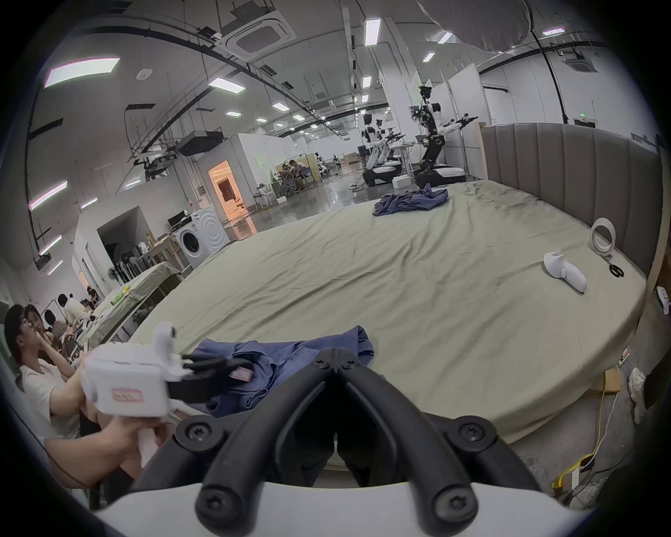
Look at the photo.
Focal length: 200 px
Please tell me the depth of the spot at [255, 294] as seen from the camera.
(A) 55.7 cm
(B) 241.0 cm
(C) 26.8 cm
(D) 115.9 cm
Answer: A
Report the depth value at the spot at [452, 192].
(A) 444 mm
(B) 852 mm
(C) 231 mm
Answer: B
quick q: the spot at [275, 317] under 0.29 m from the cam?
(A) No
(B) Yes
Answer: A
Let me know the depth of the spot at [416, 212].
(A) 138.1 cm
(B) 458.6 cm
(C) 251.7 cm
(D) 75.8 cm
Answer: D
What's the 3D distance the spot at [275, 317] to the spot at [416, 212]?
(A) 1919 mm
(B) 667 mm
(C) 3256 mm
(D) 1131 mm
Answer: B
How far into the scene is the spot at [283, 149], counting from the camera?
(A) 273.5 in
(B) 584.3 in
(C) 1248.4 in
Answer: A
